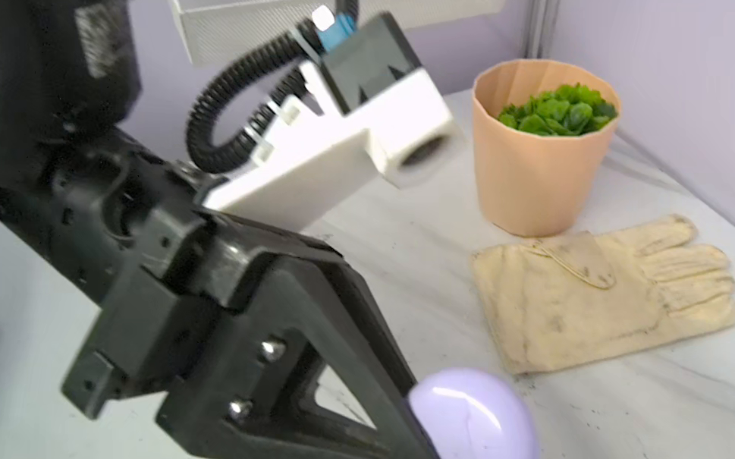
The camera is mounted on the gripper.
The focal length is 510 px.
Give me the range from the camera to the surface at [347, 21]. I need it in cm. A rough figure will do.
20

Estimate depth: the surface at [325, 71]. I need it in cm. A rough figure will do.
18

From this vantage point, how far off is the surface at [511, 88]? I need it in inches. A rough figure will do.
20

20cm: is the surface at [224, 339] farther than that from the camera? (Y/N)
N

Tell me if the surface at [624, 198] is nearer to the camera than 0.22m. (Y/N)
N

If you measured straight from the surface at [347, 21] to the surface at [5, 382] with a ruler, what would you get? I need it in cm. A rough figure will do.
40

